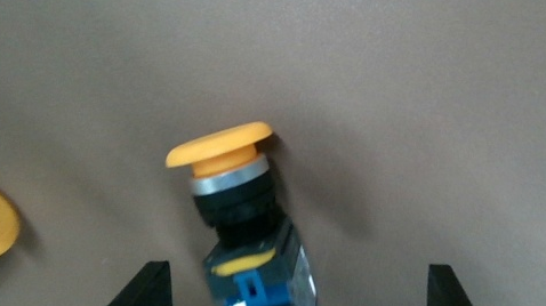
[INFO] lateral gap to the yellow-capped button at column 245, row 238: Left 2.0 cm
